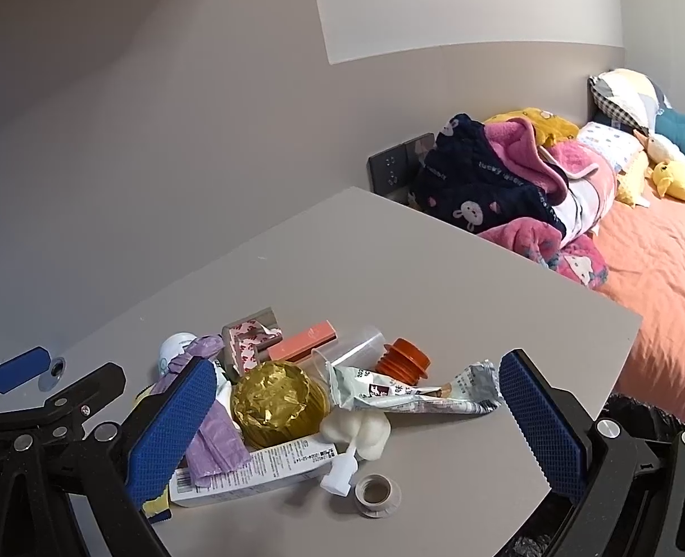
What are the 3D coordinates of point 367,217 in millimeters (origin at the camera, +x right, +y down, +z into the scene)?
(37, -90, 508)

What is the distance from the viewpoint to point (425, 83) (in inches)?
23.05

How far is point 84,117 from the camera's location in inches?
11.70

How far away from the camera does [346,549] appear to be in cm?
18.6

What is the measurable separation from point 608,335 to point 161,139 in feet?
1.84

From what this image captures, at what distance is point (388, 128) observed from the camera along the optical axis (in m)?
0.58

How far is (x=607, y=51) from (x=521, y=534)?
2.19 metres

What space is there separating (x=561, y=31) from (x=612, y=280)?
0.93m

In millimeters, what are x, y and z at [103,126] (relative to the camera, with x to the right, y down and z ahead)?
(-299, -181, 319)

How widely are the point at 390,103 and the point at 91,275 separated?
0.56 meters

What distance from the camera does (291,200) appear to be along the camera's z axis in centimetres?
54.1

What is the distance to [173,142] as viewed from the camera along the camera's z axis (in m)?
0.39

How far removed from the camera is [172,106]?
0.36 meters

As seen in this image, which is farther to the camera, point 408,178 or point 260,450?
point 408,178

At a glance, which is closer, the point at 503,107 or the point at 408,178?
the point at 408,178

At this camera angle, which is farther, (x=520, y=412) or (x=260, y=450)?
(x=260, y=450)

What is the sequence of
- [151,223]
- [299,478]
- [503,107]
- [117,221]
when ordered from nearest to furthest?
[299,478]
[117,221]
[151,223]
[503,107]

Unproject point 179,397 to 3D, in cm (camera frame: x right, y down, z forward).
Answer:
(-4.7, 3.4, 8.7)

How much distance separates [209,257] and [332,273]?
20.3cm

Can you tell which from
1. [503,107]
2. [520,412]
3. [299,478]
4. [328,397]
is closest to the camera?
[520,412]

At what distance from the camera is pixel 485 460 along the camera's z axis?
217mm

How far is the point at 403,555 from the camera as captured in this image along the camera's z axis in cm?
17.5

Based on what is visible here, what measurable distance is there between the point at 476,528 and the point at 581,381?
0.508ft
